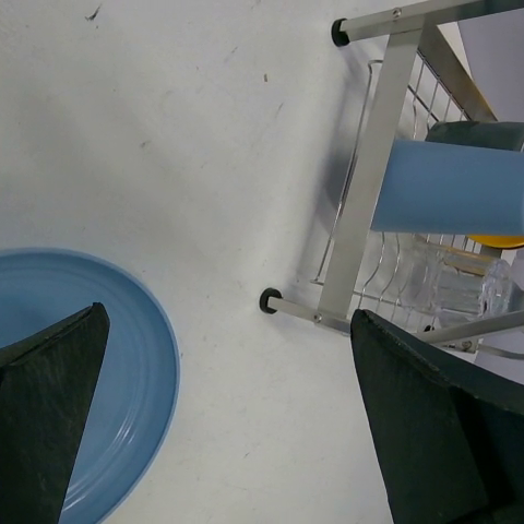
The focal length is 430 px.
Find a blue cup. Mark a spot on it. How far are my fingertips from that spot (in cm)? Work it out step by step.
Where the fingertips would meet: pixel (228, 315), depth: about 14.9 cm
Blue cup: pixel (441, 188), depth: about 32.9 cm
Ahead = object depth - fingertip depth = 32.9 - 14.9 = 18.0 cm
Right of the fingertips: about 15.8 cm
Down from the fingertips: about -7.7 cm
Distance = sqrt(ahead^2 + right^2 + down^2) = sqrt(18.0^2 + 15.8^2 + (-7.7)^2) = 25.2 cm
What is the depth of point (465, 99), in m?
0.467
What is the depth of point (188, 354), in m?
0.347
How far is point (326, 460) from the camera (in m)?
0.528
